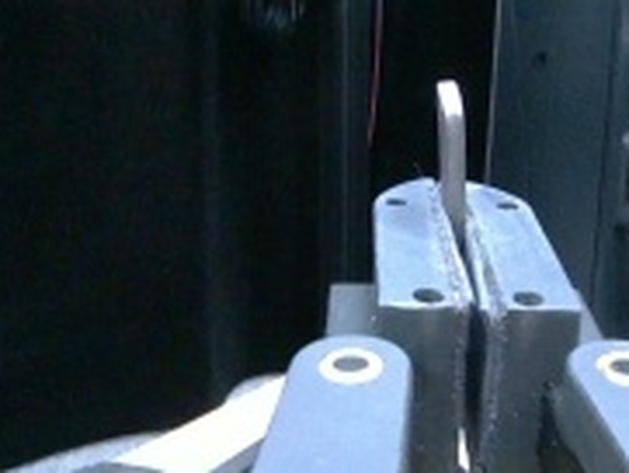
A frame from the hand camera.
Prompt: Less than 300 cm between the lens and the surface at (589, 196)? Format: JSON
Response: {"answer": true}

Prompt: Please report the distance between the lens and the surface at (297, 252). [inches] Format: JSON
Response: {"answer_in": 66.0}

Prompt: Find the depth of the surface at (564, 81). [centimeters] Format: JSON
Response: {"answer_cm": 150.6}

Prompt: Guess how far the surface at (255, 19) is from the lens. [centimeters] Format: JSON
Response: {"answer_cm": 145.6}

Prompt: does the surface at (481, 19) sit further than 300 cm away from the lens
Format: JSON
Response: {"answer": false}

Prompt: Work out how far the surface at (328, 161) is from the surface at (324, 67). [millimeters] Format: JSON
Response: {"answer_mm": 195}

